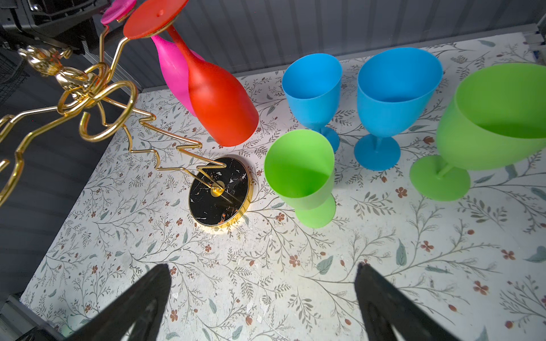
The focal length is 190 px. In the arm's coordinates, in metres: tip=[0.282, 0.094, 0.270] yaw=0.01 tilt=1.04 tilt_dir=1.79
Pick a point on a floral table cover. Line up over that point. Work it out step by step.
Floral table cover: pixel (264, 276)
Where the gripper would land: (315, 282)
Error right in the image ≈ -0.085 m
Error up in the image ≈ 0.010 m
Image right, in the arm's axes = (cos(yaw), sin(yaw)) = (cos(0.01), sin(0.01)) = (1.000, 0.010)
Image up, in the arm's axes = (-sin(yaw), cos(yaw)) = (-0.010, 1.000)
Move = error right × image right + error up × image up = -0.085 × (1.000, 0.010) + 0.010 × (-0.010, 1.000) = (-0.085, 0.009) m
Target = tip + move = (0.282, 0.094) + (-0.085, 0.009) = (0.197, 0.103) m
Distance to move = √((-0.085)² + 0.009²) = 0.085 m
Already lined up (within 0.02 m)? 0.085 ≥ 0.02, so no
